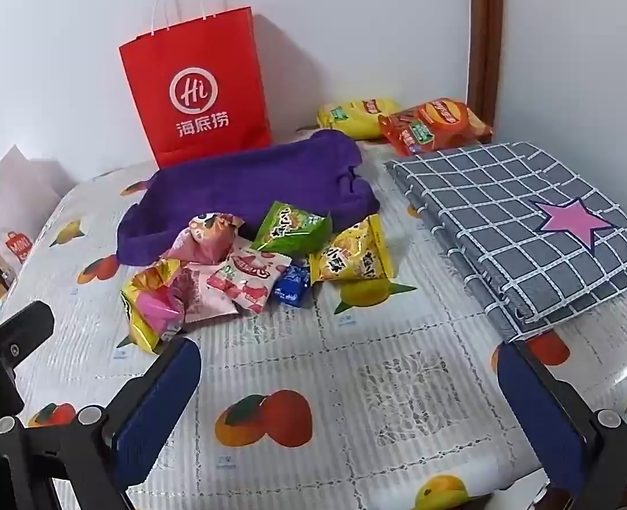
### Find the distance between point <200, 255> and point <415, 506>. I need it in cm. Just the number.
31.3

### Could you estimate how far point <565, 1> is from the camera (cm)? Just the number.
34.3

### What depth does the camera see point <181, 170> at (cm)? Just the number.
56.8

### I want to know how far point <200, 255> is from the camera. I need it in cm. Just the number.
36.6

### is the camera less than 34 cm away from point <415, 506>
Yes

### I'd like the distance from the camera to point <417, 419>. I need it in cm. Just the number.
24.9

